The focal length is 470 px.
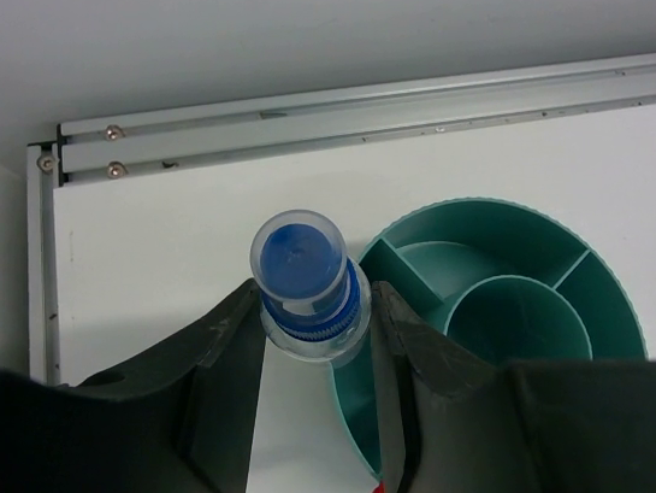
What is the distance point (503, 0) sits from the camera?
0.335 m

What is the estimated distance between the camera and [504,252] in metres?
0.255

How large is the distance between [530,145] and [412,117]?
0.299 feet

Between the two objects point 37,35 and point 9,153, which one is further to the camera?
point 9,153

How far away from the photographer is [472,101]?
37.5 centimetres

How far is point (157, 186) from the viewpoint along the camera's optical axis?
0.319m

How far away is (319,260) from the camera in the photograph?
105mm

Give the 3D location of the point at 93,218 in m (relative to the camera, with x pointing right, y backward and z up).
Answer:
(-0.154, -0.309, 0.018)

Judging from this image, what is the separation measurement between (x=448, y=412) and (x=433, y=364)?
33 mm

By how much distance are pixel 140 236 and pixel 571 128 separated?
325 mm

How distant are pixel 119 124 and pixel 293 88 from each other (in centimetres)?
13.7

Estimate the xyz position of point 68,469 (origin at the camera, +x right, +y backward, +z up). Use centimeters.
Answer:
(-2.6, -4.7, -2.2)

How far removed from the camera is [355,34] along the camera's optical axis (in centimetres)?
34.1

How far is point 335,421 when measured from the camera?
0.287 m

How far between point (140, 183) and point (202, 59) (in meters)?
0.100

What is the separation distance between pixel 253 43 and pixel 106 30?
9.4 centimetres

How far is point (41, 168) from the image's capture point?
0.365m

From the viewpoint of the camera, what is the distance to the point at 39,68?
1.021 feet

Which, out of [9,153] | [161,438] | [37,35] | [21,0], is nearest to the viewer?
[161,438]

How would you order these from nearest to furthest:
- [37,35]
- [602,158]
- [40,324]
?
1. [37,35]
2. [40,324]
3. [602,158]

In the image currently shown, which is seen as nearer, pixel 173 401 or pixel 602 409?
pixel 602 409

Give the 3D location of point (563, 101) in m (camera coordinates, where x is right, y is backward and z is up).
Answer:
(0.193, -0.377, 0.118)

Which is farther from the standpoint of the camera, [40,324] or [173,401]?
[40,324]
